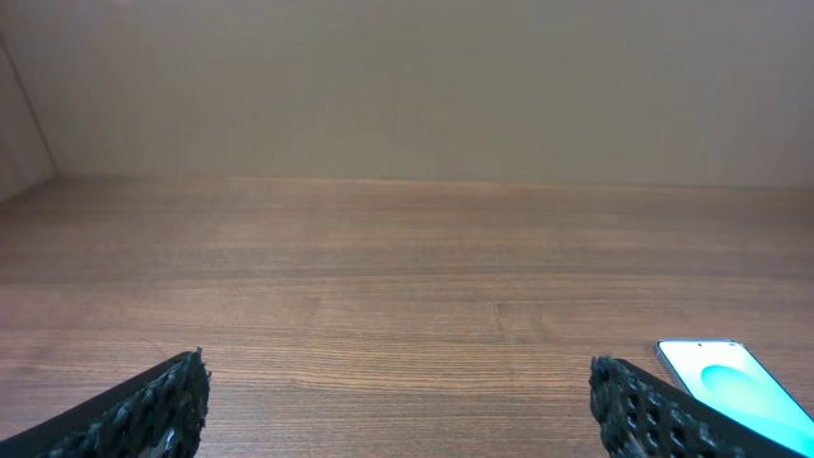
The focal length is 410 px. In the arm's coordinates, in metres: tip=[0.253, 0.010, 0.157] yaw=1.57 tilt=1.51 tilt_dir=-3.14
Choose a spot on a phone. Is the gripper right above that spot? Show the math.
Phone: pixel (721, 375)
Where the gripper would land: below the picture
Error right in the picture ≈ 0.236 m
Error up in the picture ≈ 0.145 m
Picture right, in the arm's axes = (cos(yaw), sin(yaw)) = (cos(1.57), sin(1.57)) = (0.001, 1.000)
Picture up, in the arm's axes = (-sin(yaw), cos(yaw)) = (-1.000, 0.001)
Move = error right * picture right + error up * picture up = 0.236 * (0.001, 1.000) + 0.145 * (-1.000, 0.001) = (-0.145, 0.236) m
Target = tip + move = (0.253, 0.010) + (-0.145, 0.236) = (0.108, 0.246) m
Length of the move = sqrt((-0.145)^2 + 0.236^2) = 0.277 m
Lined up (within 0.02 m)? 0.277 >= 0.02, so no
